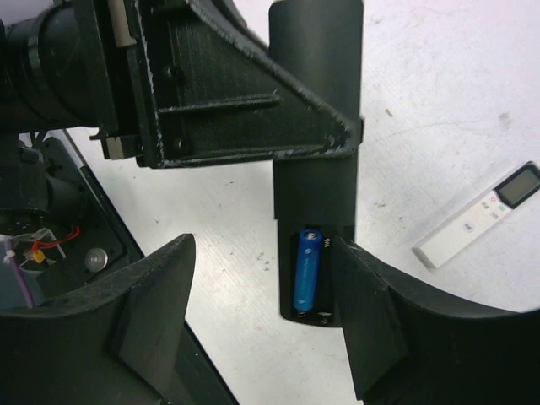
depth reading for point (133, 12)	4.9 inches
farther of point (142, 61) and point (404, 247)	point (404, 247)
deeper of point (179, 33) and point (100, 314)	point (179, 33)
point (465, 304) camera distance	2.9 inches
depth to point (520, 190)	13.4 inches
